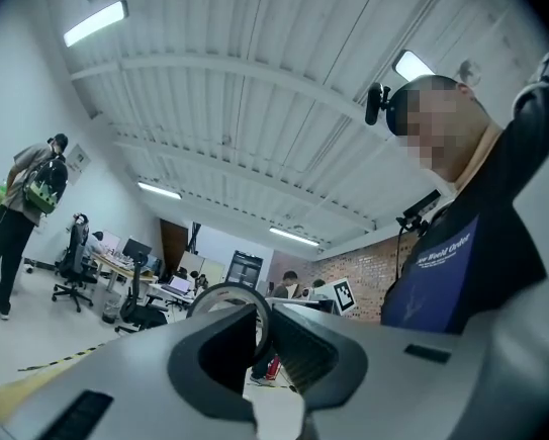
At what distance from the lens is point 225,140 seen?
2018 millimetres

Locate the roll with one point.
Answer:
(223, 294)

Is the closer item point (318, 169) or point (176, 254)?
point (318, 169)

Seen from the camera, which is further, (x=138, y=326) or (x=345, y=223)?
(x=345, y=223)

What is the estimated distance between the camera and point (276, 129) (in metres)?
1.766

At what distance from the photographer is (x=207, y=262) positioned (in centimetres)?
543.7

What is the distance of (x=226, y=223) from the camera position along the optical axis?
4.102 meters

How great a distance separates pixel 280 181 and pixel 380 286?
243.0cm

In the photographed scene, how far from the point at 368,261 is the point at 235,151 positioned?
9.976 feet

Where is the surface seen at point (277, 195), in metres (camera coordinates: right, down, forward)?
(0.062, -0.475, 2.965)

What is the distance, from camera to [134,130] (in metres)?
1.942

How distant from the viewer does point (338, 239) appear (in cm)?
394.1

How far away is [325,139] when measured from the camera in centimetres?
172.8

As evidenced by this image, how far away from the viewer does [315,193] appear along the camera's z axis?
8.679 feet

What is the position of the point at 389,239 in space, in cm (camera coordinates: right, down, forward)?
(202.5, 31.3, 234.6)

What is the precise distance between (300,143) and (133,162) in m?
3.864

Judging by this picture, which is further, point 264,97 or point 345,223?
point 345,223

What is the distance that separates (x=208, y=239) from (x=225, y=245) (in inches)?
30.54
